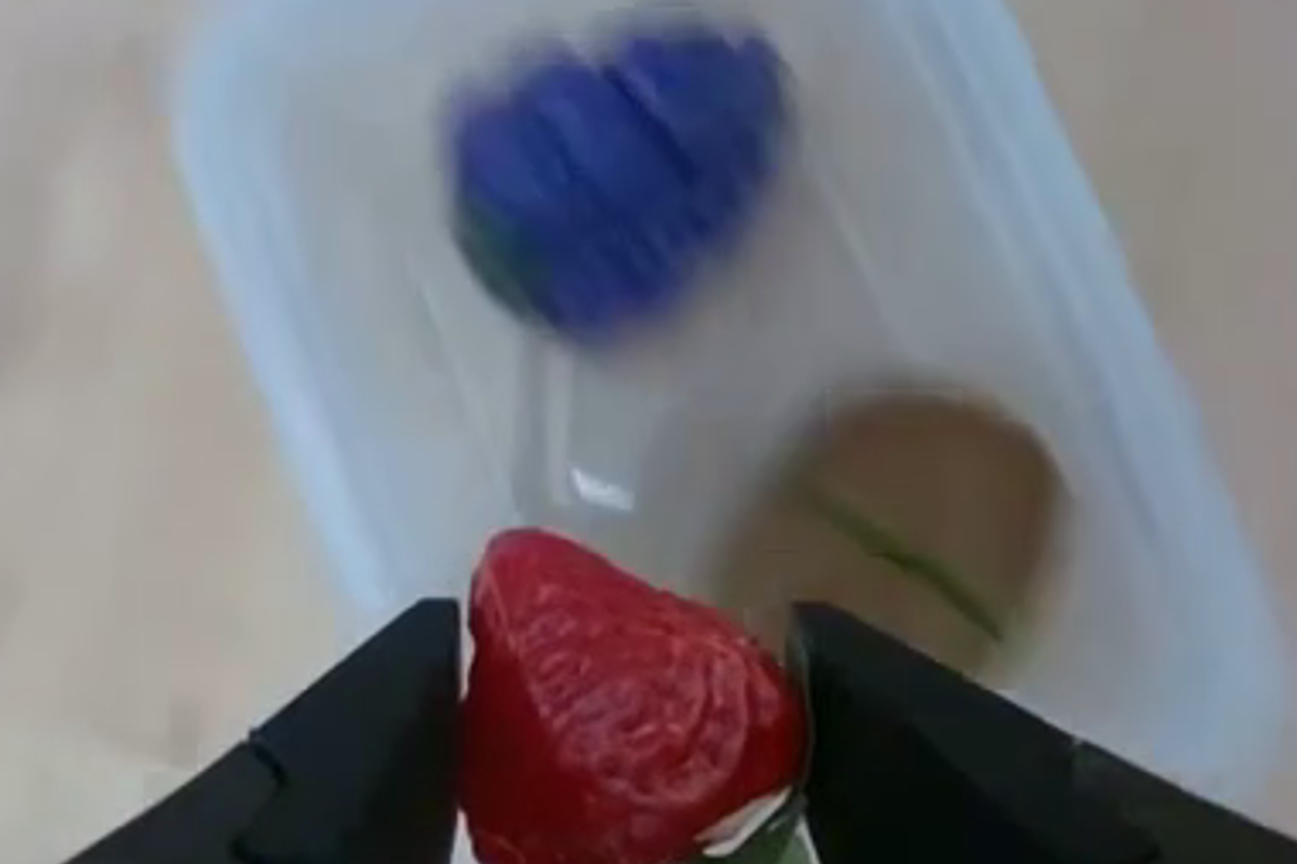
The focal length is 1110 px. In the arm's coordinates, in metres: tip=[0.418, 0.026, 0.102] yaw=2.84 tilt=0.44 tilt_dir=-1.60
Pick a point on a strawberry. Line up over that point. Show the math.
Strawberry: at (609, 718)
Going straight down, the gripper lands at: (636, 660)
Offset right in the picture: about -0.001 m
Offset up in the picture: about -0.003 m
Picture right, in the arm's axes = (cos(yaw), sin(yaw)) = (cos(2.84), sin(2.84)) = (-0.955, 0.297)
Picture up, in the arm's axes = (-sin(yaw), cos(yaw)) = (-0.297, -0.955)
Move = offset right * picture right + offset up * picture up = -0.001 * (-0.955, 0.297) + (-0.003) * (-0.297, -0.955) = (0.002, 0.003) m
New position = tip + move = (0.418, 0.026) + (0.002, 0.003) = (0.420, 0.029) m
Distance to move = sqrt(0.002^2 + 0.003^2) = 0.004 m
Lined up to begin with (within 0.02 m)? 0.004 < 0.02, so yes
